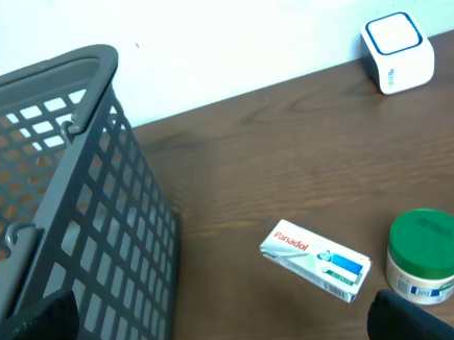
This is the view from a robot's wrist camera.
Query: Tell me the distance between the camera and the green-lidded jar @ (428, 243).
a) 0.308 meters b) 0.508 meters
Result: a) 0.308 meters
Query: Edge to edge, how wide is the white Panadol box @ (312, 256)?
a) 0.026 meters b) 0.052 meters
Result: b) 0.052 meters
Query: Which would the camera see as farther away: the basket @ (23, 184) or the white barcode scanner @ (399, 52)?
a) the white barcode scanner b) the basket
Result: a) the white barcode scanner
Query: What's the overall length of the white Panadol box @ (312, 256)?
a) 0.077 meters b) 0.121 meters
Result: b) 0.121 meters
